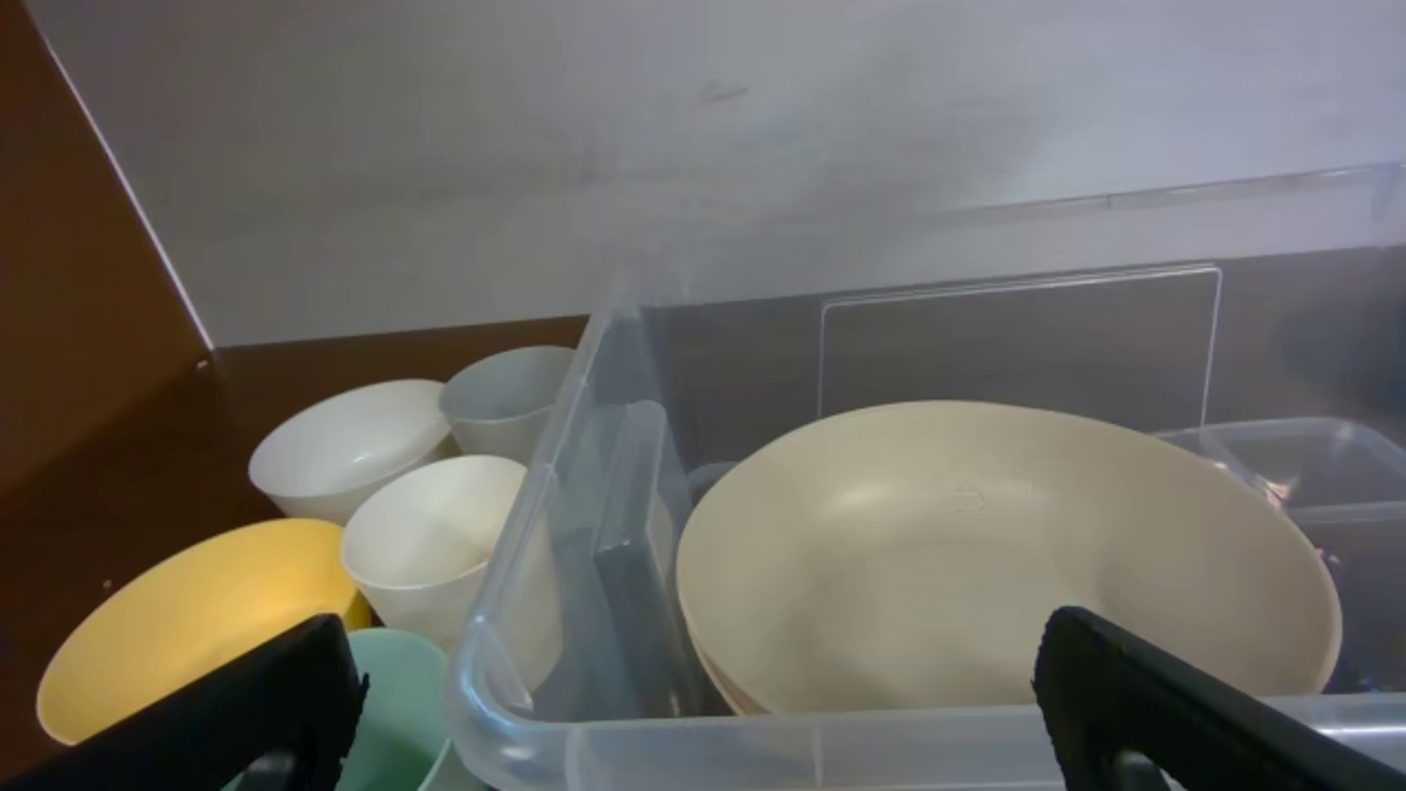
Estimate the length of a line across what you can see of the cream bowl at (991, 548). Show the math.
Actual size ≈ 20.4 cm
Edge pixels: (676, 564), (1309, 541)
Size in the image = √((1309 - 676)² + (564 - 541)²) = 633 px
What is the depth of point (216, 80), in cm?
58.8
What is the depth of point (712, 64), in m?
0.542
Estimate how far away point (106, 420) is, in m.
0.601
